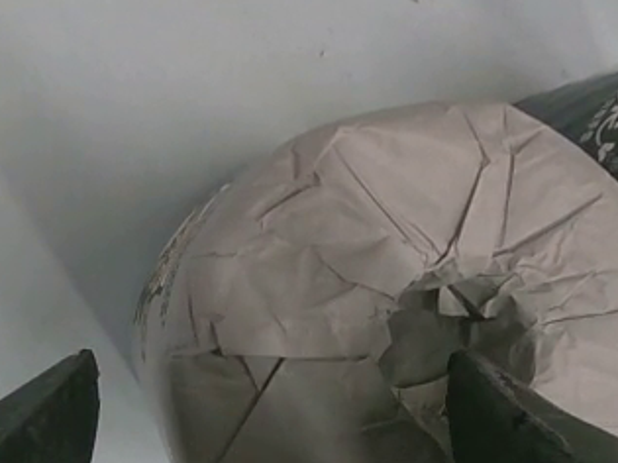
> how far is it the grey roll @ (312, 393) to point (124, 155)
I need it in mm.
131 millimeters.
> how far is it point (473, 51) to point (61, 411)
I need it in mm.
205 millimeters.
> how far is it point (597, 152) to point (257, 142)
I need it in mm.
108 millimeters.
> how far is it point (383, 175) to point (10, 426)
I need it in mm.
76 millimeters.
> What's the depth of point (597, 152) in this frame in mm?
184 millimeters.
